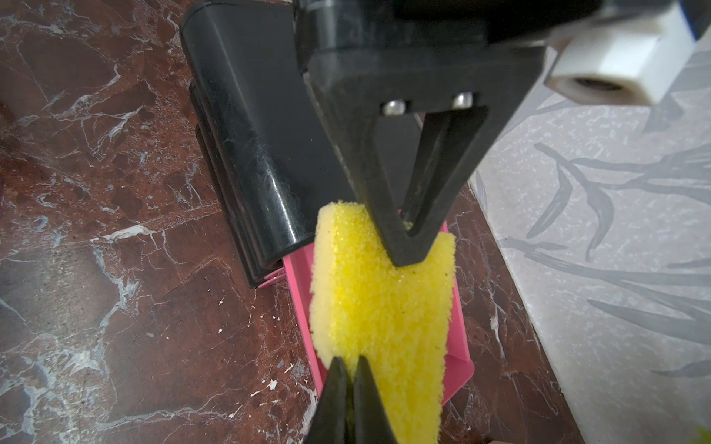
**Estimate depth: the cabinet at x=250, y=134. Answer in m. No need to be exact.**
0.17 meters

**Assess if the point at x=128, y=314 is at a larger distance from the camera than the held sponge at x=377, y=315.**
yes

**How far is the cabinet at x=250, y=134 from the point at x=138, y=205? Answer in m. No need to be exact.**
0.21 meters

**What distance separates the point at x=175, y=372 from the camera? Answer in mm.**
253 millimeters

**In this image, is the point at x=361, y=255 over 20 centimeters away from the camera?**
no

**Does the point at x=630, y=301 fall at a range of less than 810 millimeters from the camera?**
yes

